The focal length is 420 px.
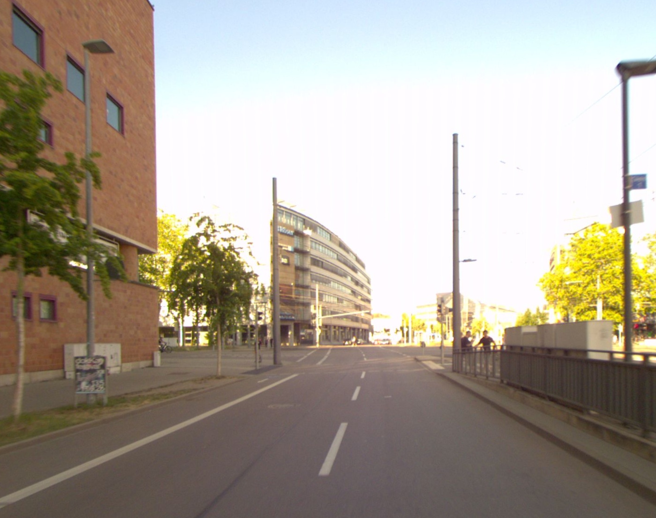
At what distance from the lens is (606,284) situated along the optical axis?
62.2 meters

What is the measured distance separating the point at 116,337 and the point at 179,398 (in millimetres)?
10046

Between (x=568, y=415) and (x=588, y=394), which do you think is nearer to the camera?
(x=588, y=394)

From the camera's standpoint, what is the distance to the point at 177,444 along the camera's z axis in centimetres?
704

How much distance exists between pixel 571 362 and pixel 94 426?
907cm

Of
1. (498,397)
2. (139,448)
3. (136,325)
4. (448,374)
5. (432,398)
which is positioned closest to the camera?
(139,448)

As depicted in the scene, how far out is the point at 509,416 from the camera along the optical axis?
7.21m

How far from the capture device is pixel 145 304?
2409 centimetres

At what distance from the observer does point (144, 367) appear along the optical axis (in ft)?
75.6

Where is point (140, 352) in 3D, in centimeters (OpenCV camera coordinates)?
(-963, 501, 2294)

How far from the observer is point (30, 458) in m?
6.70

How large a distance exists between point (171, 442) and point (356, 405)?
4.43 meters

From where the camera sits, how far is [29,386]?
51.4 feet

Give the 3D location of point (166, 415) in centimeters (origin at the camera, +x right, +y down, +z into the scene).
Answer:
(-382, 379, 1022)

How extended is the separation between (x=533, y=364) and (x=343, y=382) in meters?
8.98

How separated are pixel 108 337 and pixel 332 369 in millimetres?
10594

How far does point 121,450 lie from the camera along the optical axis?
22.5 feet

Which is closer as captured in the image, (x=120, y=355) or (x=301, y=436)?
(x=301, y=436)

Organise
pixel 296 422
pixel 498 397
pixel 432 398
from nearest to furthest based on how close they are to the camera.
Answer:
pixel 296 422 < pixel 498 397 < pixel 432 398

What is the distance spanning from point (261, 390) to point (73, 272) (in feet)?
22.5

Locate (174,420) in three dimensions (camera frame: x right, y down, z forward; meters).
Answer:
(-3.38, 3.63, 9.41)

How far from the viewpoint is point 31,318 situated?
53.4 feet

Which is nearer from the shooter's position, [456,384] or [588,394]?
[588,394]
